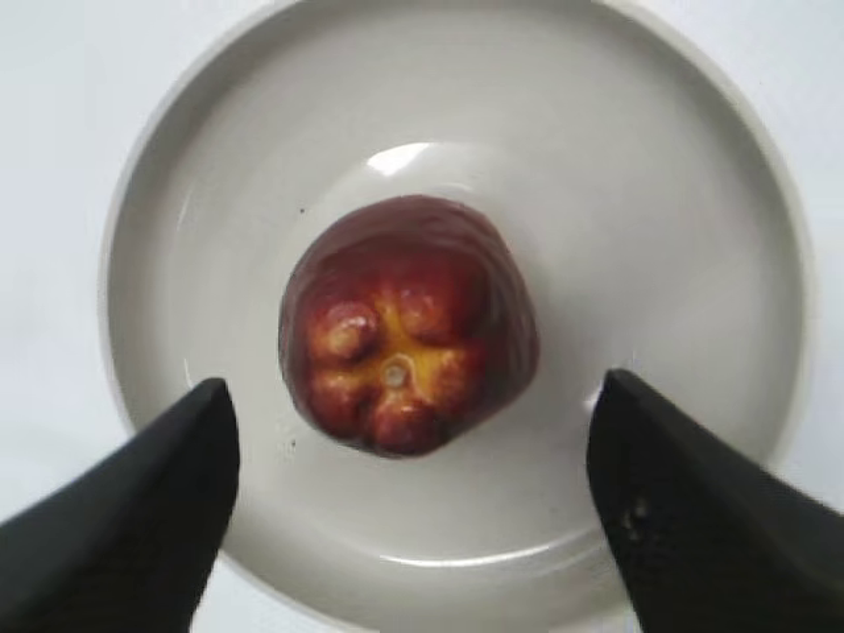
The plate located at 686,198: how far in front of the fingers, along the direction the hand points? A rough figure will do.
4 in along the approach axis.
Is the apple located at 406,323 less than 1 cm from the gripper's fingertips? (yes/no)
no
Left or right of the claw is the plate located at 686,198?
Confirmed: right.
